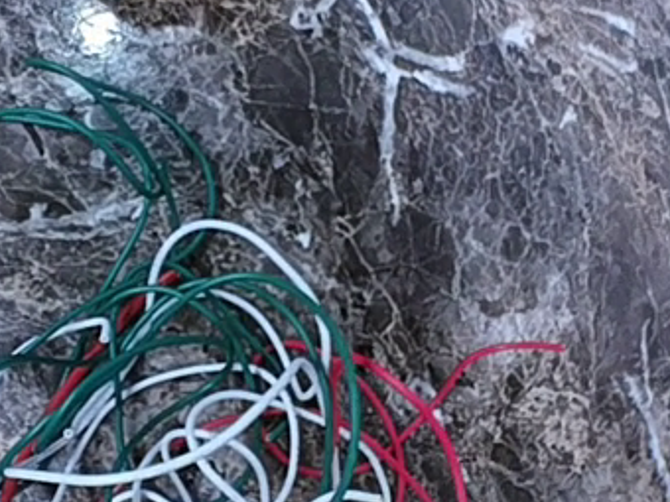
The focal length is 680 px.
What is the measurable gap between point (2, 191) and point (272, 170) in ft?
0.244

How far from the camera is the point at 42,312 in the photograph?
164mm

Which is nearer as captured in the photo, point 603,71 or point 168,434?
point 168,434

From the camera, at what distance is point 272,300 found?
174mm

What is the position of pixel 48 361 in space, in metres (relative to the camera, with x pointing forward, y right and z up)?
(0.157, -0.071, -0.027)

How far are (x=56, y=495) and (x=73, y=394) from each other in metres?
0.028

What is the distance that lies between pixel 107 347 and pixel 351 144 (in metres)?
0.087

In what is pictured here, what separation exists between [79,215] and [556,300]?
0.138 meters

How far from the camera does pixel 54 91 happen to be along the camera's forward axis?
17.5cm

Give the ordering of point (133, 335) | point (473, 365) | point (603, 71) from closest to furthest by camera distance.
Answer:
point (133, 335)
point (473, 365)
point (603, 71)

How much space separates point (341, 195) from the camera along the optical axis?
187 mm

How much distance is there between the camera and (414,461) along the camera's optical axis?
0.586ft

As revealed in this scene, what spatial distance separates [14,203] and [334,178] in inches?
3.46

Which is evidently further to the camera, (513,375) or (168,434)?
(513,375)

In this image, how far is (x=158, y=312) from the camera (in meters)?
0.164

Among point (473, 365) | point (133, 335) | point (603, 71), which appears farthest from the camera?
point (603, 71)

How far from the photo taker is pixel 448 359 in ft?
0.608

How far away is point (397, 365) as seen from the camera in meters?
0.182

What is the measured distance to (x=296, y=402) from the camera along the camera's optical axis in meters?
0.164

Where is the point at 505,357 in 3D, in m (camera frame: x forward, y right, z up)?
(0.189, 0.049, -0.030)

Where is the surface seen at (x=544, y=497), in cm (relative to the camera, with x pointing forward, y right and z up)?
(18.5, 6.4, -7.1)

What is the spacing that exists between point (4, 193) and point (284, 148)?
0.078m

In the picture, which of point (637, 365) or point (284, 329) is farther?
point (637, 365)
